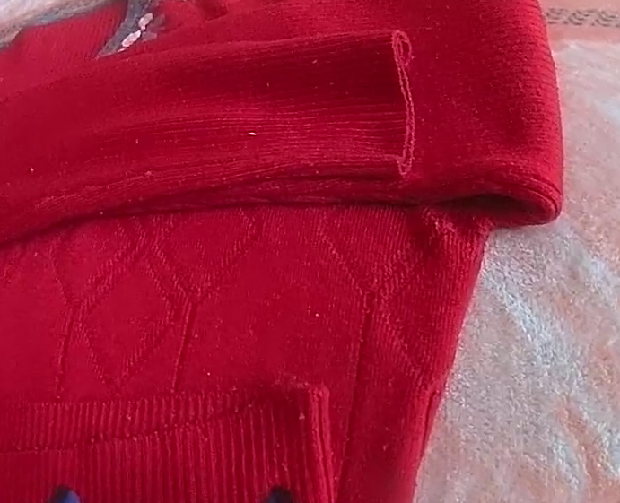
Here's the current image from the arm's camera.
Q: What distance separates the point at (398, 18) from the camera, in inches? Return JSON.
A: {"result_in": 8.6}
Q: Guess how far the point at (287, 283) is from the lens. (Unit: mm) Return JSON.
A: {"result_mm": 178}
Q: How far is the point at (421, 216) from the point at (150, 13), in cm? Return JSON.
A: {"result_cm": 20.4}
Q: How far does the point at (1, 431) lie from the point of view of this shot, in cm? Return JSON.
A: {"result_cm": 17.4}
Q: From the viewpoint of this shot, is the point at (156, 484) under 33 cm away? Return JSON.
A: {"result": true}
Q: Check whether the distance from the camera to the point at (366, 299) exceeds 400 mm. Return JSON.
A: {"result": false}
